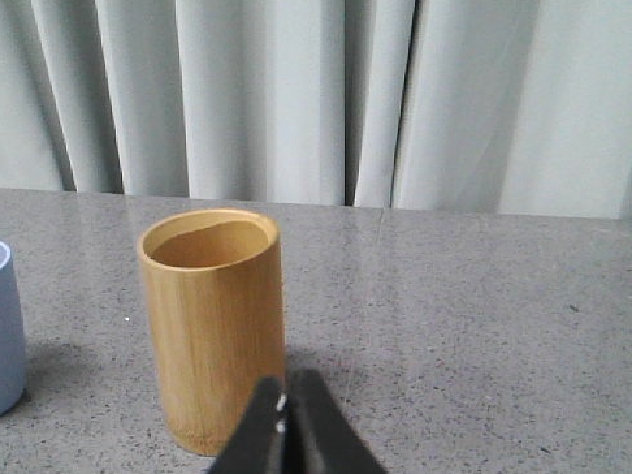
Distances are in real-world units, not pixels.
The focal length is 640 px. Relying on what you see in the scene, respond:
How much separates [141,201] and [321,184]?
0.22 m

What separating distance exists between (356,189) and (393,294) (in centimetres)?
21.1

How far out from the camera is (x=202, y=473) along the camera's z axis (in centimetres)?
37.0

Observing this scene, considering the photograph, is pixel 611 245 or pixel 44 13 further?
pixel 44 13

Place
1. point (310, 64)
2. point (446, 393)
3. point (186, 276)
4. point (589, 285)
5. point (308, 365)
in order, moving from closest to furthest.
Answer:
point (186, 276), point (446, 393), point (308, 365), point (589, 285), point (310, 64)

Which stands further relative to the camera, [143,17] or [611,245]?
[143,17]

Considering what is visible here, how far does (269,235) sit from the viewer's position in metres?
0.37

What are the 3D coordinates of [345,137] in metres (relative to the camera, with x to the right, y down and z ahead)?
(0.033, -0.112, 0.727)

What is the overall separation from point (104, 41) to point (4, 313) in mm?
412

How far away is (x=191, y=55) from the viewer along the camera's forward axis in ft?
2.27

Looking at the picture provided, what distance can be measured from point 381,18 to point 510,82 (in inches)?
6.06

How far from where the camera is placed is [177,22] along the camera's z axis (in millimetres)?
684

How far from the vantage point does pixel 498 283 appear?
571 millimetres

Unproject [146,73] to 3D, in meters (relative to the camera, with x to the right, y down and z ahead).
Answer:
(-0.196, -0.188, 0.734)

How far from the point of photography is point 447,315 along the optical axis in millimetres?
523

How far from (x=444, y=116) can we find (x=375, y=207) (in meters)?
0.12

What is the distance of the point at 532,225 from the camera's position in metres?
0.68

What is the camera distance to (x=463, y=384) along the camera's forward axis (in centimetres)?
44.4

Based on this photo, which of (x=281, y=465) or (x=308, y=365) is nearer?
(x=281, y=465)

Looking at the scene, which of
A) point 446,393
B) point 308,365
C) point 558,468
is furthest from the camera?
point 308,365

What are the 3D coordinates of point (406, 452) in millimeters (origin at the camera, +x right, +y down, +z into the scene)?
(54, 129, 386)

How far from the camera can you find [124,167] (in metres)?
0.77

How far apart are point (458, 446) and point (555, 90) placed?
42.5cm
